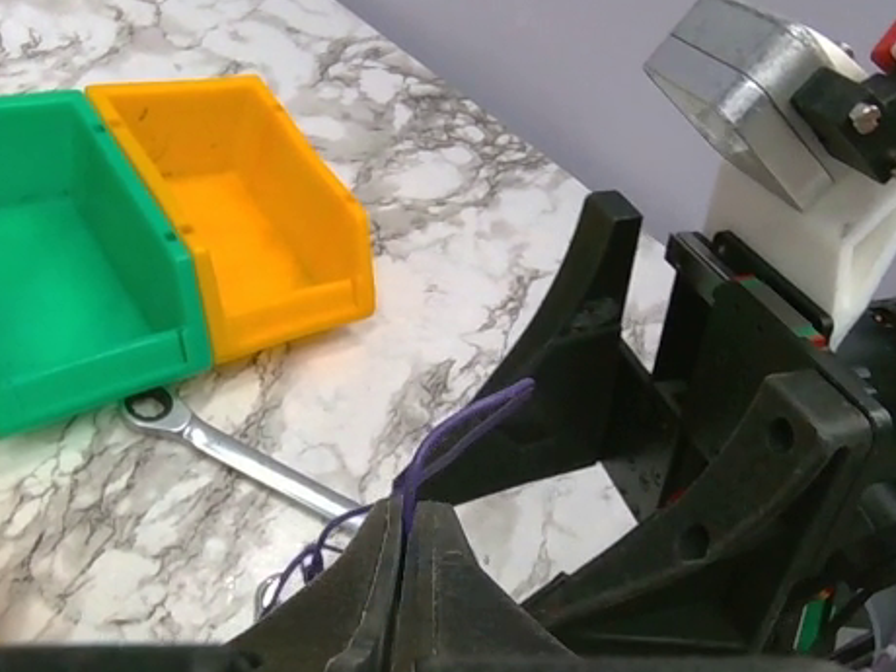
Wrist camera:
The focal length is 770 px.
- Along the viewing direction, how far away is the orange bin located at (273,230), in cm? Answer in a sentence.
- Along the camera's viewing axis, the orange bin located at (273,230) is 55.3 centimetres out.
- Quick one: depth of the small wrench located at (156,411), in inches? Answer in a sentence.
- The distance between the lens and the small wrench located at (156,411) is 17.4 inches.
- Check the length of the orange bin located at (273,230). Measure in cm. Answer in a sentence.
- At its longest, the orange bin located at (273,230) measures roughly 18.3 centimetres.
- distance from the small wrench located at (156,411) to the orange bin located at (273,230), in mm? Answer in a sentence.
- distance from the small wrench located at (156,411) to the orange bin located at (273,230) is roughly 178 millimetres
